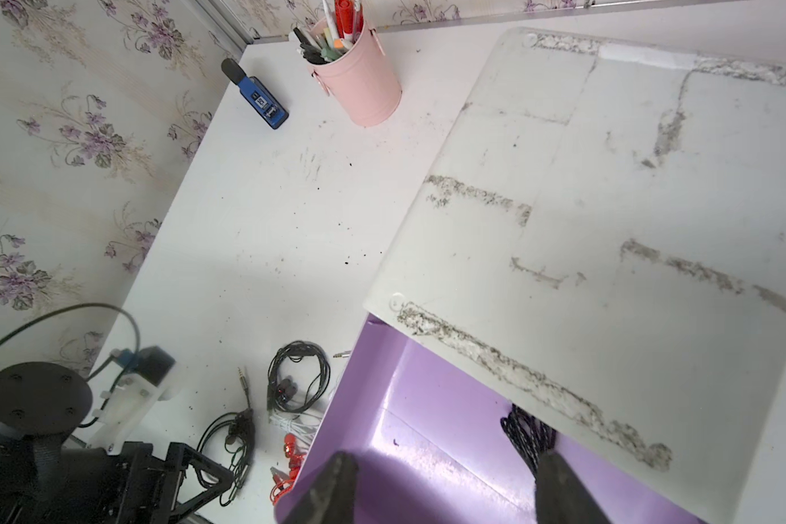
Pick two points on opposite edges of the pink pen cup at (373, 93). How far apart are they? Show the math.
Physical size: about 10.4 cm
Edge pixels: (345, 54), (389, 115)
Size in the image = sqrt((389 - 345)^2 + (115 - 54)^2) = 75 px
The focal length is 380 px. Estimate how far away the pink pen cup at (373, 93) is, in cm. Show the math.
Distance = focal length * physical size / size in the image = 380 * 10.4 / 75 = 52.7 cm
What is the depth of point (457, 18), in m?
0.626
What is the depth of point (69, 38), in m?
0.578
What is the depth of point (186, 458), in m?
0.344
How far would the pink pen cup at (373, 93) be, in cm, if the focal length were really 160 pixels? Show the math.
Distance = focal length * physical size / size in the image = 160 * 10.4 / 75 = 22.2 cm
